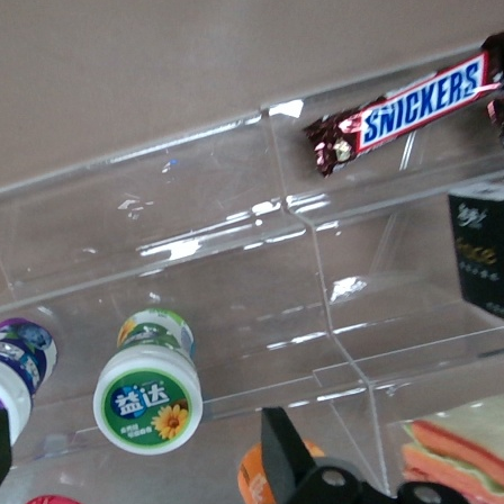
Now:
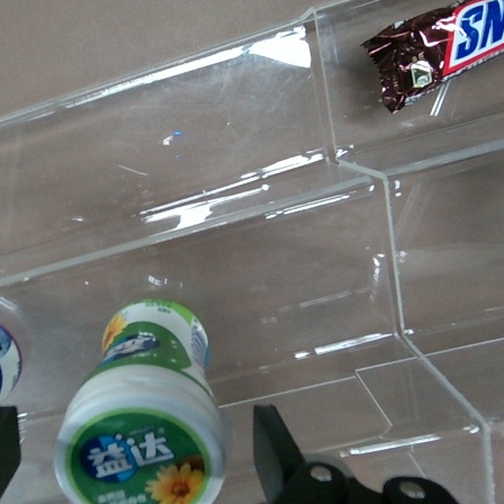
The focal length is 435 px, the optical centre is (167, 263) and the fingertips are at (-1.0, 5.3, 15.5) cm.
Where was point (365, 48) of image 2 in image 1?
[304, 133]
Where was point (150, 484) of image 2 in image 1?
[154, 419]
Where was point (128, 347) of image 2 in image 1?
[139, 336]
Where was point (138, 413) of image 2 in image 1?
[147, 371]
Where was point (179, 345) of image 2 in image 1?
[172, 337]
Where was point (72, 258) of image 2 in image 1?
[92, 280]
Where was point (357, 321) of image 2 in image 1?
[299, 324]
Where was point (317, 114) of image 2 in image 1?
[274, 175]
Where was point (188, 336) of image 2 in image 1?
[179, 333]
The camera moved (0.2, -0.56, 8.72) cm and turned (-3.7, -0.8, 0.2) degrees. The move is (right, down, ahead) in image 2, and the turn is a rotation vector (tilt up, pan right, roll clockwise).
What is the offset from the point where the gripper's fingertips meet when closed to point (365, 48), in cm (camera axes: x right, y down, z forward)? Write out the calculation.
In image 1: (304, 133)
Lens distortion: small
Without the rotation = (304, 133) rotated by (3.7, 0.8, -0.2) degrees = (313, 101)
Shift in y = 101 - 48 = 53 px
Pixels from centre = 101 - 263 = -162 px
Depth = (focal length × move down - pixels from centre × move ahead) / shift = (435 × (-0.56) - (-162) × 8.72) / 53 = (-243.6 - (-1412.64)) / 53 = 1169.04 / 53 = 22.1 cm
Right of the camera ≈ 10.2 cm
Down from the camera ≈ -11.1 cm
From the fingertips = (right, down, depth) - fingertips = (10.2, -11.1, 22.1) - (-1.0, 5.3, 15.5) = (11.2, -16.4, 6.6) cm
Would closing now pinch that exact spot? no
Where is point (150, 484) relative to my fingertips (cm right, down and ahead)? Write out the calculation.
In image 1: (154, 419)
Lens distortion: small
Without the rotation = (154, 419) rotated by (3.7, 0.8, -0.2) degrees = (161, 388)
Shift in y = 388 - 484 = -96 px
Pixels from centre = 388 - 263 = 125 px
Depth = (focal length × move down - pixels from centre × move ahead) / shift = (435 × (-0.56) - 125 × 8.72) / (-96) = (-243.6 - 1090) / (-96) = -1333.6 / (-96) = 13.9 cm
Right of the camera = (x - centre x) × depth / focal length = (150 - 167) × 13.9 / 435 = -0.5 cm
Down from the camera = (y - centre y) × depth / focal length = (484 - 263) × 13.9 / 435 = 7.1 cm
From the fingertips = (right, down, depth) - fingertips = (-0.5, 7.1, 13.9) - (-1.0, 5.3, 15.5) = (0.5, 1.8, -1.6) cm
Would closing now pinch that exact spot? maybe
